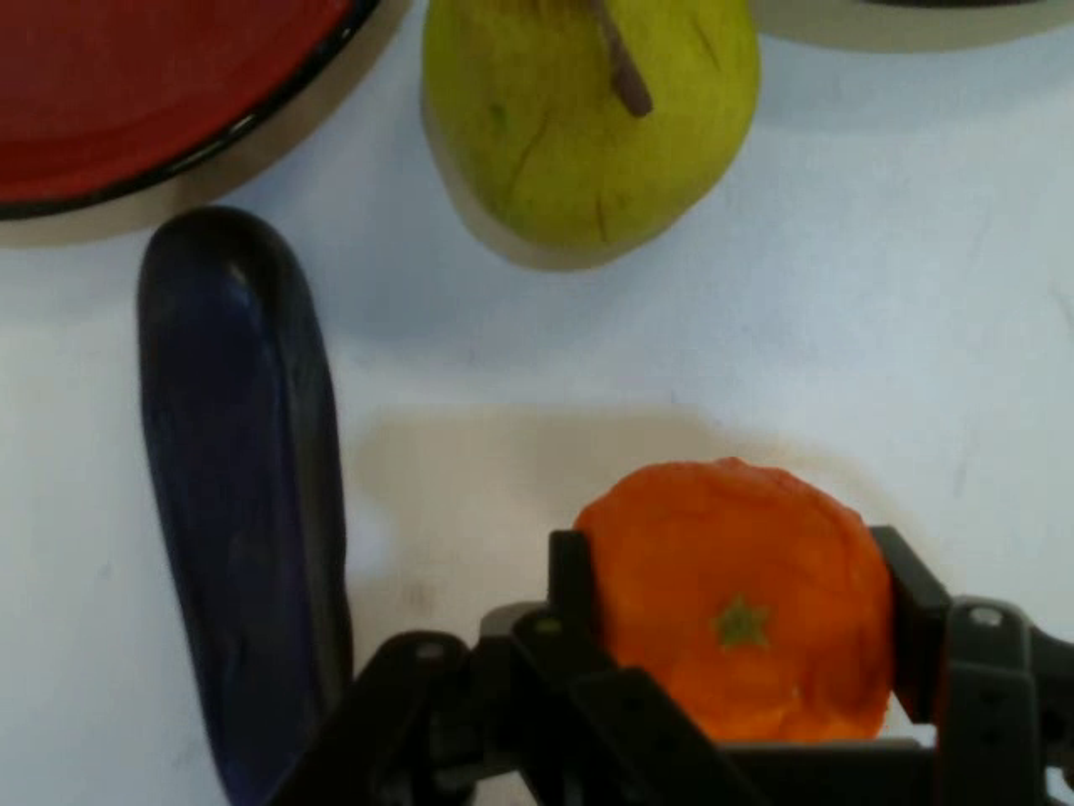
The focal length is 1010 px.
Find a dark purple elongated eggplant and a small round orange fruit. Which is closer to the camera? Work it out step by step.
Dark purple elongated eggplant: at (234, 487), depth ≈ 24.2 cm
Small round orange fruit: at (739, 595), depth ≈ 15.2 cm
Depths: 15.2 < 24.2
Answer: small round orange fruit
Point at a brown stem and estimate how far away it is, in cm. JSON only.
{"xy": [628, 84], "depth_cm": 19.2}
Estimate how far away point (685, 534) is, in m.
0.16
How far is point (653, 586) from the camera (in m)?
0.15
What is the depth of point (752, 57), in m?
0.22
